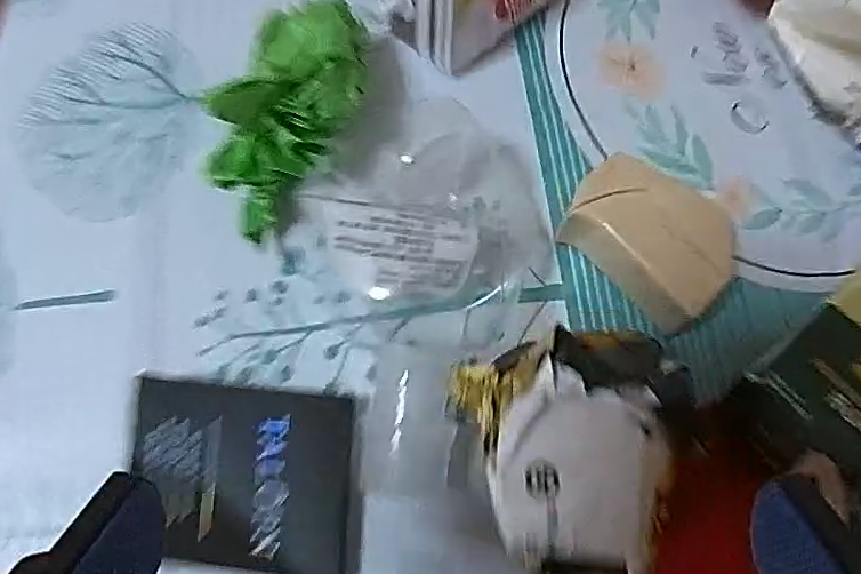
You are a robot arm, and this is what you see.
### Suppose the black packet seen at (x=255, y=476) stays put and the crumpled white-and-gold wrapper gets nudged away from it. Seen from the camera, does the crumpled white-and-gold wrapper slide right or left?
right

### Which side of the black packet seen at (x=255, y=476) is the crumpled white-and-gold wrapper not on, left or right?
left

